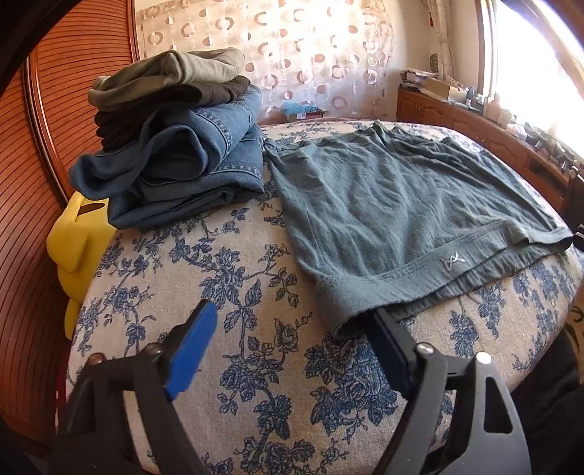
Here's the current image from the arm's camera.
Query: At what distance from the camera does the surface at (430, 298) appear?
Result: 0.121 metres.
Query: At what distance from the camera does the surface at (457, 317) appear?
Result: 0.111 metres.
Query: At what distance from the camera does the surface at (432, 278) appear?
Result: 0.127 metres.
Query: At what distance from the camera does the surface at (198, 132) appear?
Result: 0.142 metres.
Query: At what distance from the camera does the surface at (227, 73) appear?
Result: 0.183 metres.
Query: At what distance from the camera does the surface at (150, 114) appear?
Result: 0.126 metres.
